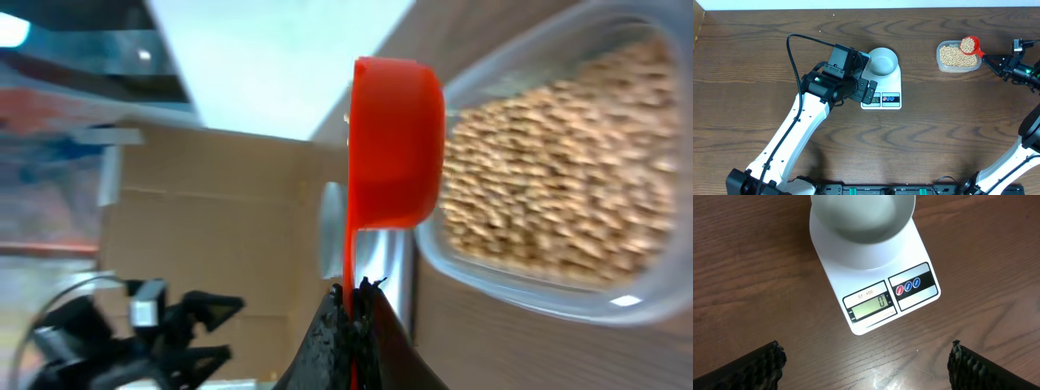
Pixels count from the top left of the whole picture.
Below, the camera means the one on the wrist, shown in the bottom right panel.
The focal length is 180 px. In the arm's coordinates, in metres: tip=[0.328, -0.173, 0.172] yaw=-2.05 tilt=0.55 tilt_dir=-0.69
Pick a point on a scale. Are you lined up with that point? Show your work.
Scale: at (871, 276)
Spot straight below the gripper: (852, 324)
Gap right in the picture ≈ 0.027 m
Gap up in the picture ≈ 0.070 m
Picture right, in the arm's axes = (cos(yaw), sin(yaw)) = (cos(-2.05), sin(-2.05)) = (-0.461, -0.887)
Picture up, in the arm's axes = (-sin(yaw), cos(yaw)) = (0.887, -0.461)
Move = gap right × picture right + gap up × picture up = 0.027 × (-0.461, -0.887) + 0.070 × (0.887, -0.461) = (0.050, -0.056) m
New position = tip + move = (0.328, -0.173) + (0.050, -0.056) = (0.378, -0.229) m
Length of the move = √(0.050² + (-0.056)²) = 0.075 m
Lined up (within 0.02 m)? 0.075 ≥ 0.02, so no
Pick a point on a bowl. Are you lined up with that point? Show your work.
Bowl: at (862, 219)
Spot straight below the gripper: (852, 324)
Gap right in the picture ≈ 0.009 m
Gap up in the picture ≈ 0.146 m
Picture right, in the arm's axes = (cos(yaw), sin(yaw)) = (cos(-2.05), sin(-2.05)) = (-0.461, -0.887)
Picture up, in the arm's axes = (-sin(yaw), cos(yaw)) = (0.887, -0.461)
Move = gap right × picture right + gap up × picture up = 0.009 × (-0.461, -0.887) + 0.146 × (0.887, -0.461) = (0.125, -0.075) m
New position = tip + move = (0.328, -0.173) + (0.125, -0.075) = (0.453, -0.248) m
Length of the move = √(0.125² + (-0.075)²) = 0.146 m
Lined up (within 0.02 m)? 0.146 ≥ 0.02, so no
